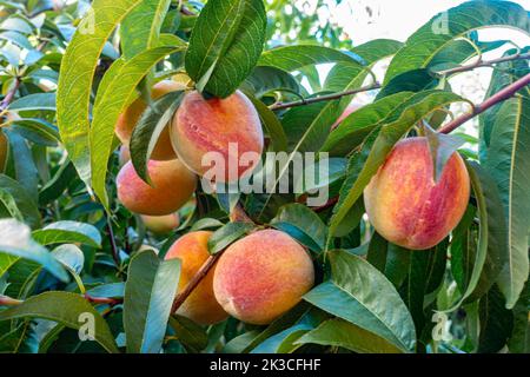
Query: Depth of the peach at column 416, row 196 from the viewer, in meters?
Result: Close to 0.604 meters.
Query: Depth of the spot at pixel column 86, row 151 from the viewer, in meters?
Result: Close to 0.653 meters.
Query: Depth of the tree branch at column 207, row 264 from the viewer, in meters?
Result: Close to 0.696 meters.
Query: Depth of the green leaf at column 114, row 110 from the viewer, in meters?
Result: Close to 0.637 meters.
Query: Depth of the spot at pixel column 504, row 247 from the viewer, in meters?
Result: Close to 0.615 meters.
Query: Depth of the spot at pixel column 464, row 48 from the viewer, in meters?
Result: Close to 0.695 meters.
